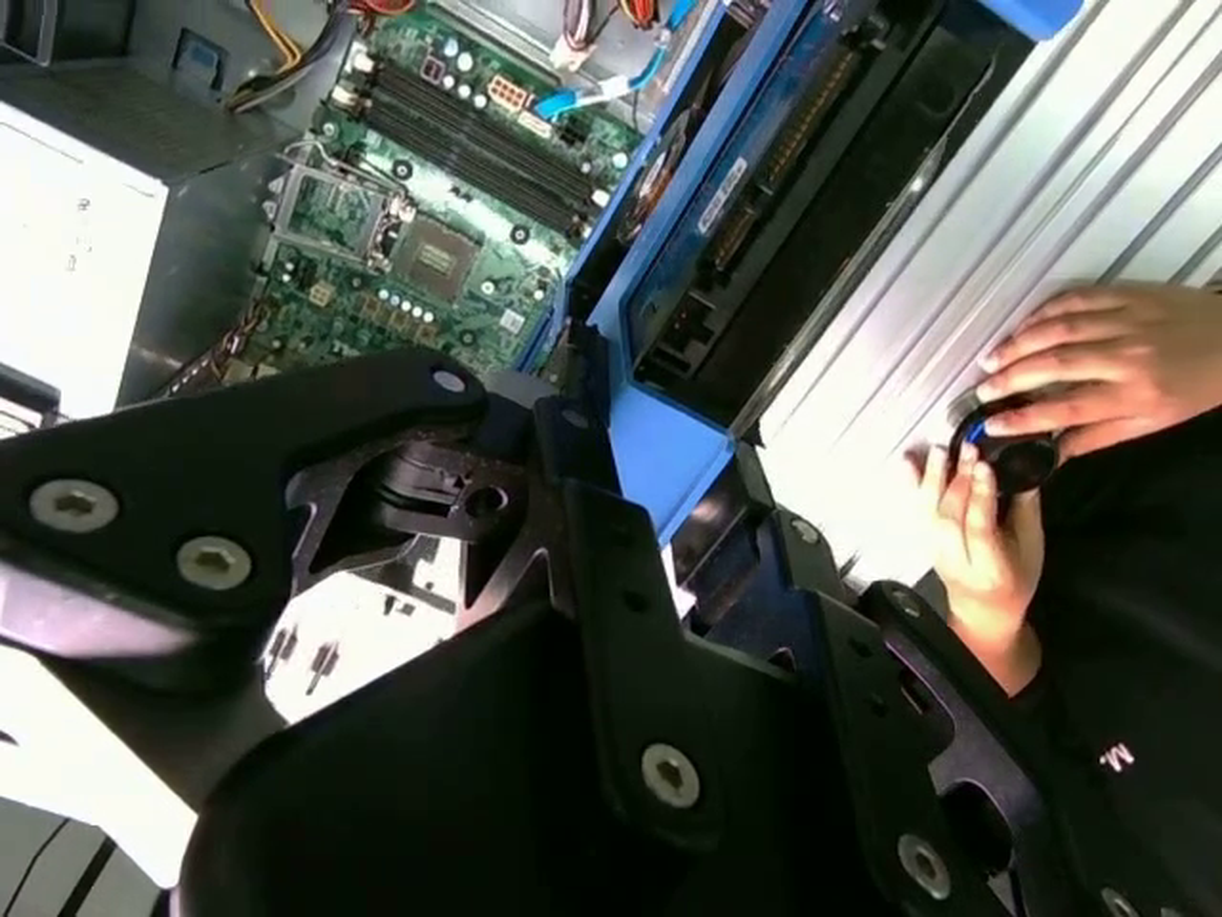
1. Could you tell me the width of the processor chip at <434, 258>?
1.6 inches, roughly.
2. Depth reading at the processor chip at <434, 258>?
Its depth is about 17.7 inches.
